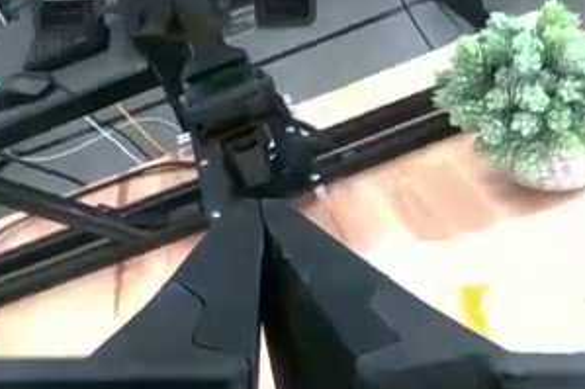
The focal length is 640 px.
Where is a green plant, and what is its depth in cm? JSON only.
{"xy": [540, 86], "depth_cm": 46.4}
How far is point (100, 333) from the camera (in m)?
0.578
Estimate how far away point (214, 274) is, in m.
0.075
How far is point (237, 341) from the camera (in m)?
0.061
